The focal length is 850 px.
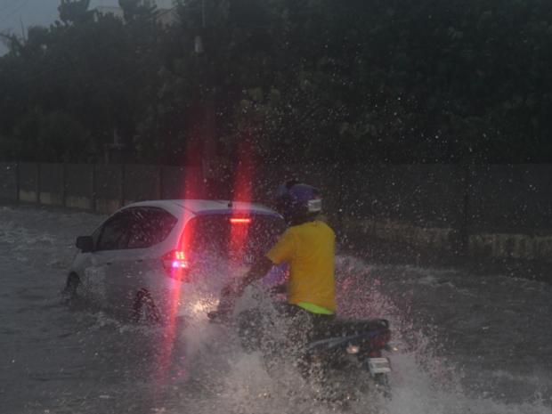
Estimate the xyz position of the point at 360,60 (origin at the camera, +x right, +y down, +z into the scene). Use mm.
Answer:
(1703, -2956, 17130)

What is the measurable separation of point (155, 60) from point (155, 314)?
20.4 meters

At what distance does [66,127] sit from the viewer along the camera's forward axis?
1595 inches

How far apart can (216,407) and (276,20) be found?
1777 cm

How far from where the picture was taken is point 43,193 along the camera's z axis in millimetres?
37414

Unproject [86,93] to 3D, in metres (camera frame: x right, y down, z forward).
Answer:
(-9.18, -5.53, 40.93)

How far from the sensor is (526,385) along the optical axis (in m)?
6.94

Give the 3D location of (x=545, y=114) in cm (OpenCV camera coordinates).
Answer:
(501, -172, 1577)

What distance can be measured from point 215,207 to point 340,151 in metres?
10.3

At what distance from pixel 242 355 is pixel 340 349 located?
133cm

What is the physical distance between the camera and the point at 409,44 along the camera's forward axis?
16.7 meters

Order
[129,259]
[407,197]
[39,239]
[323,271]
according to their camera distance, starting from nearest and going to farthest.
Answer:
[323,271] → [129,259] → [407,197] → [39,239]

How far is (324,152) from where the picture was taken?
725 inches

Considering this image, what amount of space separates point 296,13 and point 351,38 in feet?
11.3

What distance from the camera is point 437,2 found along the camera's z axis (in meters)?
16.6

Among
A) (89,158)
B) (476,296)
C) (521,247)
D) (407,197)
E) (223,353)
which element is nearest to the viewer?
(223,353)

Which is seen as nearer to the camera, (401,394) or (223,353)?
(401,394)

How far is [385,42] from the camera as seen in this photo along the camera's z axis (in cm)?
1690

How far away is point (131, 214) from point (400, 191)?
8.62 metres

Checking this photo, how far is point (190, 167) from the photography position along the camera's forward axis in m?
24.1

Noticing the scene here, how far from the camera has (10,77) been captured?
46801mm

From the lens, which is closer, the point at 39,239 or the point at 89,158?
the point at 39,239

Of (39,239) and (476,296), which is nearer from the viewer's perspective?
(476,296)
